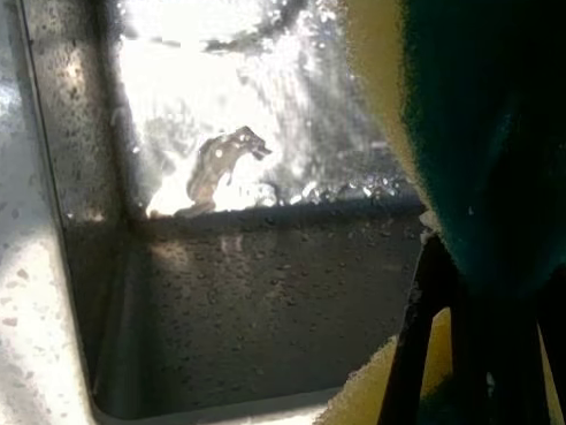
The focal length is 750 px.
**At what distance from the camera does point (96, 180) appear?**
Approx. 397 millimetres.

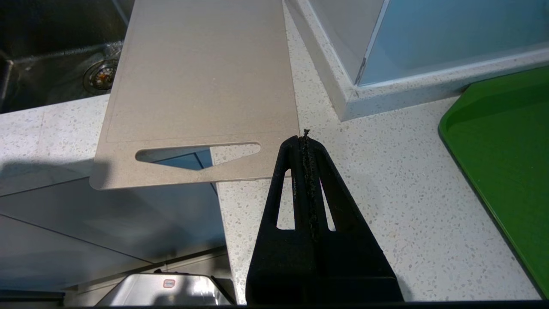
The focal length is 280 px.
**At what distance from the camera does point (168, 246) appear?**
Approx. 822 millimetres.

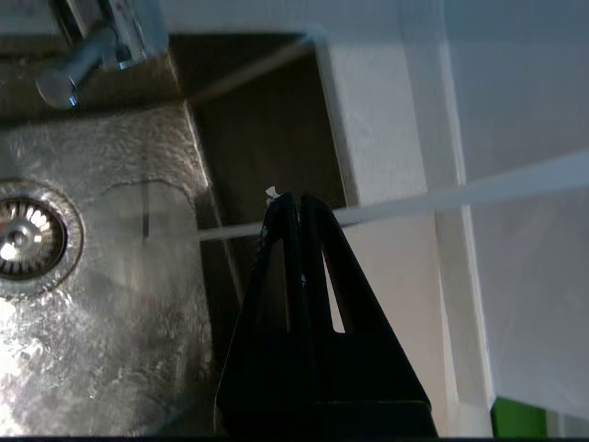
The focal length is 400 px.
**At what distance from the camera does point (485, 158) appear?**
Approx. 499 millimetres.

